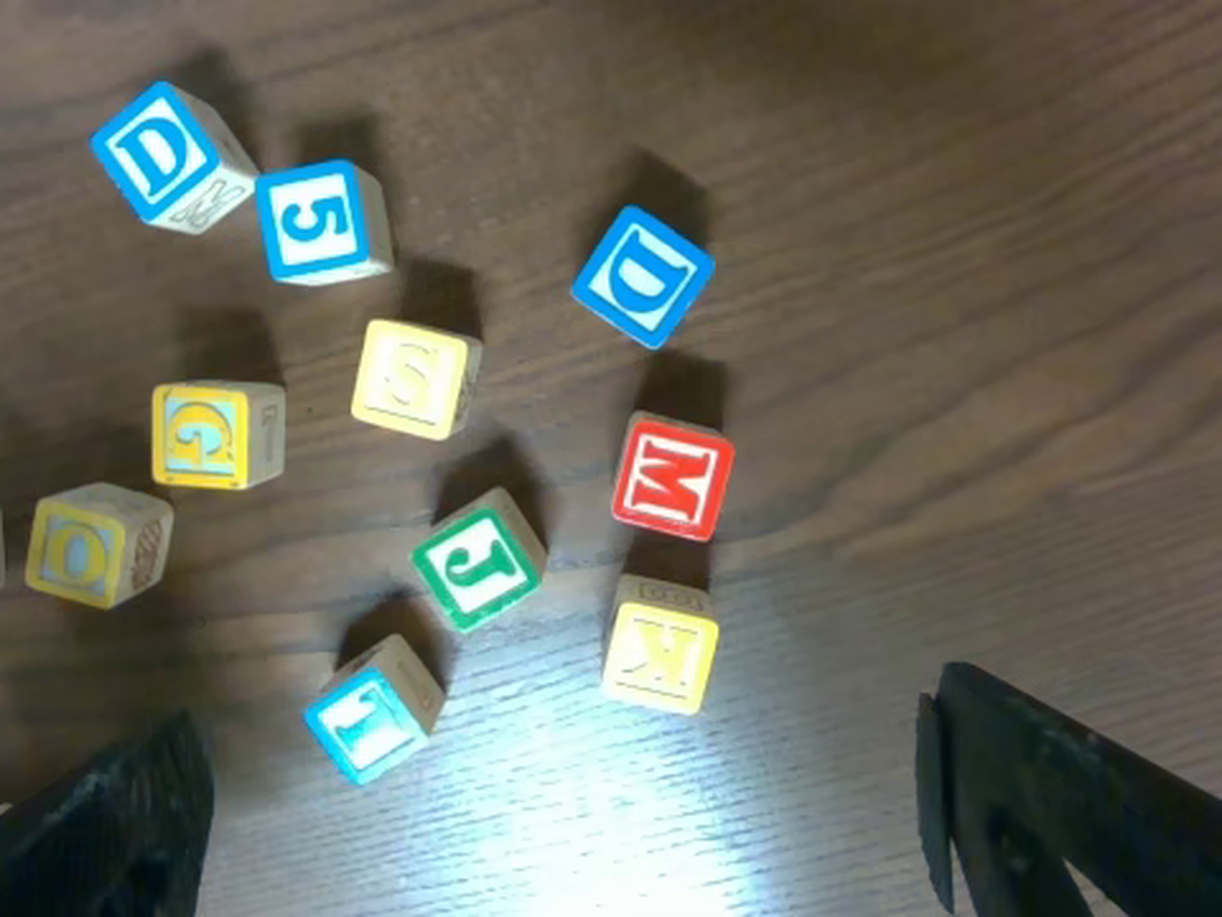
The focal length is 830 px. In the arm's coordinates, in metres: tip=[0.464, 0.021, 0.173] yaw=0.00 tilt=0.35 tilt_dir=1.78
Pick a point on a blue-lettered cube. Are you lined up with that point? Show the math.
Blue-lettered cube: pixel (645, 276)
Going straight down, the gripper lands at: (588, 514)
Gap right in the picture ≈ 0.016 m
Gap up in the picture ≈ 0.074 m
Picture right, in the arm's axes = (cos(yaw), sin(yaw)) = (cos(0.00), sin(0.00)) = (1.000, 0.000)
Picture up, in the arm's axes = (-sin(yaw), cos(yaw)) = (0.000, 1.000)
Move = gap right × picture right + gap up × picture up = 0.016 × (1.000, 0.000) + 0.074 × (0.000, 1.000) = (0.016, 0.074) m
Target = tip + move = (0.464, 0.021) + (0.016, 0.074) = (0.480, 0.095) m
Distance to move = √(0.016² + 0.074²) = 0.076 m
Lined up (within 0.02 m)? 0.076 ≥ 0.02, so no
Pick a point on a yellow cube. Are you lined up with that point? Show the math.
Yellow cube: pixel (418, 360)
Going straight down, the gripper lands at: (588, 514)
Gap right in the picture ≈ -0.049 m
Gap up in the picture ≈ 0.050 m
Picture right, in the arm's axes = (cos(yaw), sin(yaw)) = (cos(0.00), sin(0.00)) = (1.000, 0.000)
Picture up, in the arm's axes = (-sin(yaw), cos(yaw)) = (0.000, 1.000)
Move = gap right × picture right + gap up × picture up = -0.049 × (1.000, 0.000) + 0.050 × (0.000, 1.000) = (-0.049, 0.050) m
Target = tip + move = (0.464, 0.021) + (-0.049, 0.050) = (0.415, 0.071) m
Distance to move = √((-0.049)² + 0.050²) = 0.070 m
Lined up (within 0.02 m)? 0.070 ≥ 0.02, so no
